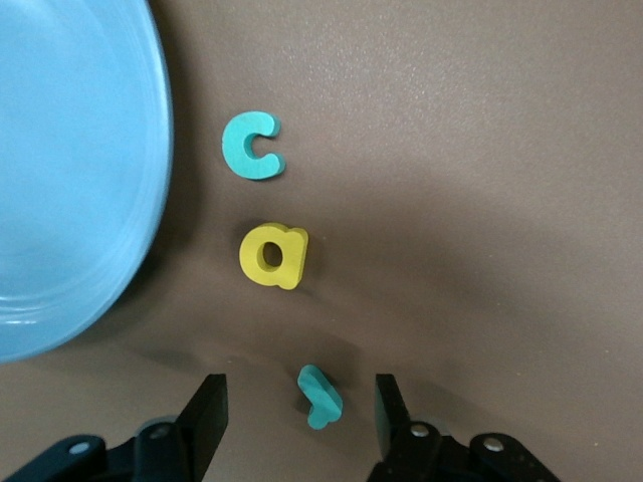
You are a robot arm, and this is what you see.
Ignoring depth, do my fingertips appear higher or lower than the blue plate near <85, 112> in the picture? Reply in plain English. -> In the picture, the fingertips appear lower than the blue plate near <85, 112>.
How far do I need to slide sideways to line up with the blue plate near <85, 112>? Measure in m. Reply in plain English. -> That's 0.081m left.
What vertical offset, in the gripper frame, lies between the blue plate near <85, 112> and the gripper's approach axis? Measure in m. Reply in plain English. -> Looks like 0.114m up.
